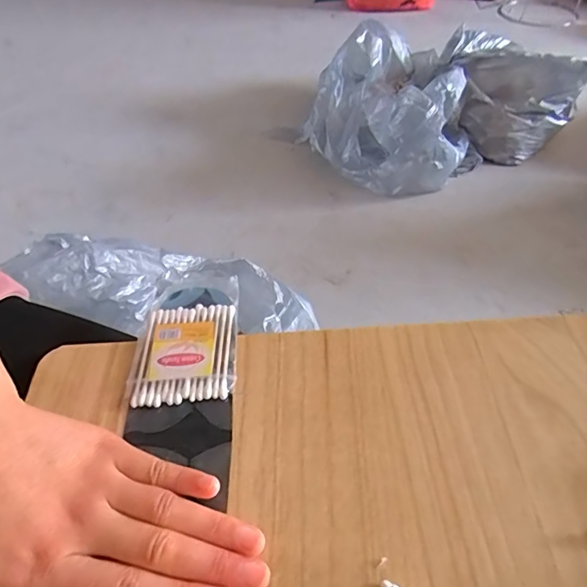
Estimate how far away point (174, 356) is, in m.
0.29
